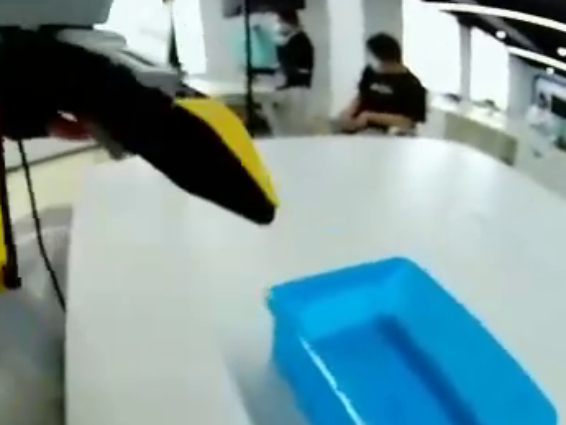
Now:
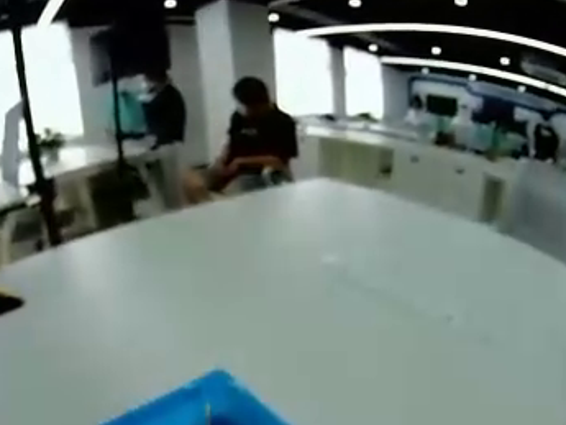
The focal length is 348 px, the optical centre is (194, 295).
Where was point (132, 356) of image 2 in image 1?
[283, 245]
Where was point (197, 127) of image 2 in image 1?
[323, 79]
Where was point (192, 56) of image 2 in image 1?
[321, 9]
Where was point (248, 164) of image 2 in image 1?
[376, 121]
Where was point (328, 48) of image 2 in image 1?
[458, 25]
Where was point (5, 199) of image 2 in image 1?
hidden
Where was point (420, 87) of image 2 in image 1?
[545, 86]
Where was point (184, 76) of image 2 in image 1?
[315, 25]
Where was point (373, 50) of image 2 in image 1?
[501, 37]
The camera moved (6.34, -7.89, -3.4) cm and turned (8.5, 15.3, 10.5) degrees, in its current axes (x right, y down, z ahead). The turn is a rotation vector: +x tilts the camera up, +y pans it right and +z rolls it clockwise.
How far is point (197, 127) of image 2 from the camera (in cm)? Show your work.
Same point in image 1: (323, 79)
Lens distortion: too large to triangulate
Estimated depth ≈ 401.0 cm
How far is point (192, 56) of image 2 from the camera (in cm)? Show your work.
Same point in image 1: (321, 9)
Lens distortion: too large to triangulate
Estimated depth ≈ 360.1 cm
